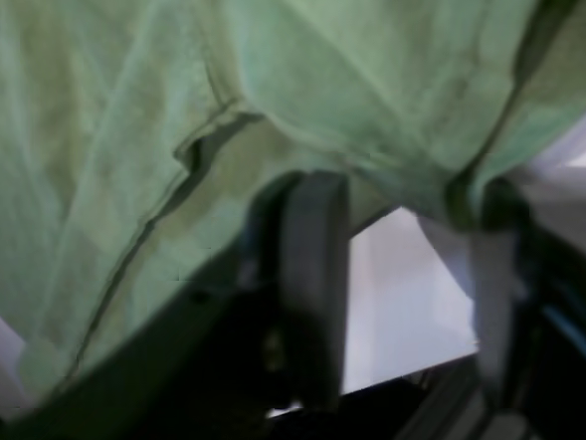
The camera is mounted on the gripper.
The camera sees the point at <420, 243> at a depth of 137 mm.
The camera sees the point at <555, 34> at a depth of 82 mm.
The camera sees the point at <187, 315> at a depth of 82 mm.
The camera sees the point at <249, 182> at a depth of 150 mm.
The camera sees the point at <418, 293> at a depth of 151 mm.
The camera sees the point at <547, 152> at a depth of 97 mm.
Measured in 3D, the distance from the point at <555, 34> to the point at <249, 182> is 88 mm.
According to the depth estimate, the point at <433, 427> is 307 mm from the camera.
